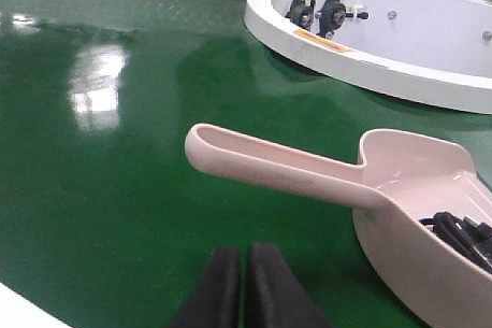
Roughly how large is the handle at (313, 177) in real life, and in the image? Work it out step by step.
Actual size ≈ 12.2 cm
Endpoints: (185, 142), (386, 197)
Apparent size = √((386 - 185)² + (197 - 142)²) = 208 px
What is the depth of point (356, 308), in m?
0.319
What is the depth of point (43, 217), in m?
0.352
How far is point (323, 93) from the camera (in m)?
0.622
